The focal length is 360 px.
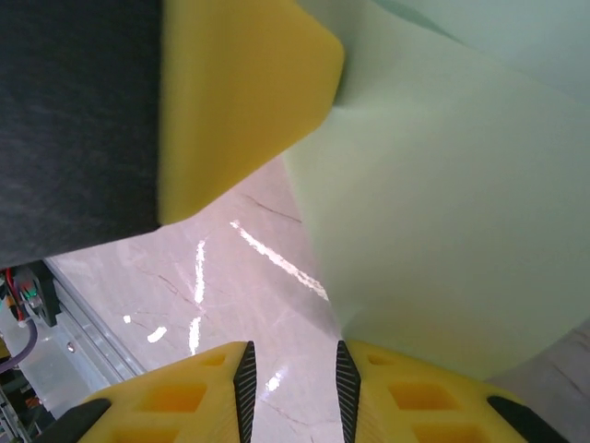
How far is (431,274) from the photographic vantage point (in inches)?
2.85

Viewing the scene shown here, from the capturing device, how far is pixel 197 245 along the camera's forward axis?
12.7 centimetres

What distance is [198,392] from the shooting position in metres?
0.07

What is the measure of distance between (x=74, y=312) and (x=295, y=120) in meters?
0.29

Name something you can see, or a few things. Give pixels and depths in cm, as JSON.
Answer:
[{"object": "sheet", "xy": [453, 212], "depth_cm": 6.5}]

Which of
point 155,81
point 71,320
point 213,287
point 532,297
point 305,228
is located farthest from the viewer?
point 71,320

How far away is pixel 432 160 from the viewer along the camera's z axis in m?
0.06

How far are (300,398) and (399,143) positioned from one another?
0.301 ft

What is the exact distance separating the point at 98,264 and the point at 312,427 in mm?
149

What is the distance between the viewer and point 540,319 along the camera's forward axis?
62 mm

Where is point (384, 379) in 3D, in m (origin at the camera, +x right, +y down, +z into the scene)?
(0.018, 0.030, 0.069)

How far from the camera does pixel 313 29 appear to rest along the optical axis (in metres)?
0.05

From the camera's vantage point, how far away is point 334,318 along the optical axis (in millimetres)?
95

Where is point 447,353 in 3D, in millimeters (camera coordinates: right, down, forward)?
(33, 28, 76)

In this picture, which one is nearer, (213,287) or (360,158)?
(360,158)

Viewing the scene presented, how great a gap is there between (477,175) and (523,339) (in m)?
0.03

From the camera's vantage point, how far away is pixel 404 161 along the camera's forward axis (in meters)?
0.07

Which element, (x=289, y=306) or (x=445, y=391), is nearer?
(x=445, y=391)
